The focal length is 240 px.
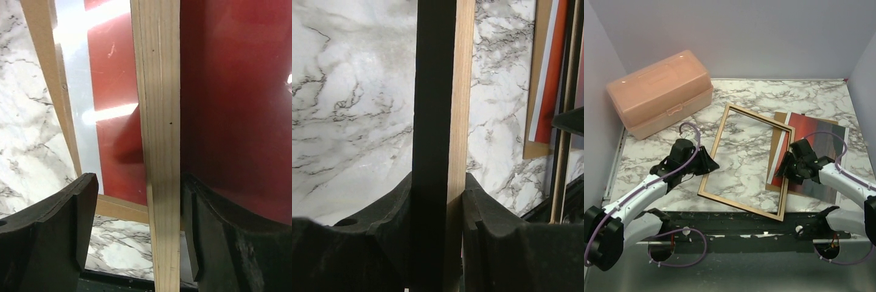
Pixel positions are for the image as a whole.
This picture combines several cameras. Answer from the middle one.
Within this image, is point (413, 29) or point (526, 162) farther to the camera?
point (526, 162)

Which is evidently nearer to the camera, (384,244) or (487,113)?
(384,244)

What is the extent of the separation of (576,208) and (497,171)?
265 mm

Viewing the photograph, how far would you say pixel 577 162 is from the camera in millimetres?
450

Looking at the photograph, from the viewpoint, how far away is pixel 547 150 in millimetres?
371

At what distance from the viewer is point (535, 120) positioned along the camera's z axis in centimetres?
33.6

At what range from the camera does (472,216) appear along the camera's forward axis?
8.1 cm

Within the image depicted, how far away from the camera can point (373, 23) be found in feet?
0.632

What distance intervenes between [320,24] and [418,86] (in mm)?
116

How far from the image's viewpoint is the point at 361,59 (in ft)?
0.627

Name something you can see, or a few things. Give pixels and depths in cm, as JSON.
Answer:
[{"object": "flat brown backing board", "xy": [537, 73], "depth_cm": 32.1}]

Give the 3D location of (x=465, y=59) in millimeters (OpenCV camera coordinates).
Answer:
(12, -38, 105)

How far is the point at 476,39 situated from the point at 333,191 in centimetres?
20.6

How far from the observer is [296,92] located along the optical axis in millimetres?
170

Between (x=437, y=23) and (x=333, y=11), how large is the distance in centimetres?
11.5

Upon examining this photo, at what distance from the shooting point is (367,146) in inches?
8.03

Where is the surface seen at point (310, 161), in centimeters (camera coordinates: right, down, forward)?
(-9.4, 1.2, 18.0)

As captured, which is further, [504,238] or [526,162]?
[526,162]
